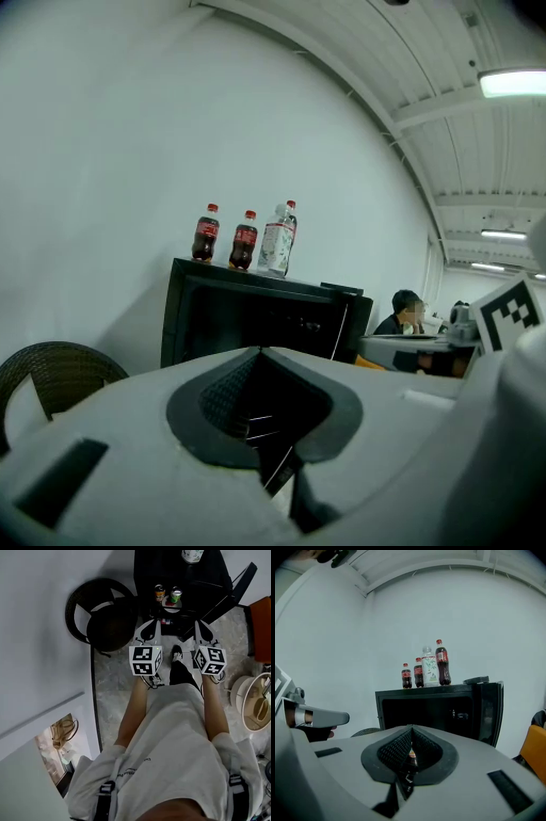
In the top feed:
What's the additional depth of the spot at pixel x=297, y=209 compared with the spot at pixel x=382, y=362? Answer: It's 65.1cm farther away.
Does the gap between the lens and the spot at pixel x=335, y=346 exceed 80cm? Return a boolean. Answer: false
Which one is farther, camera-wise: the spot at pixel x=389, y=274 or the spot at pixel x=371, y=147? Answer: The farther one is the spot at pixel x=389, y=274.
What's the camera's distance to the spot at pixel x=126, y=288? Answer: I'd say 45.2cm.
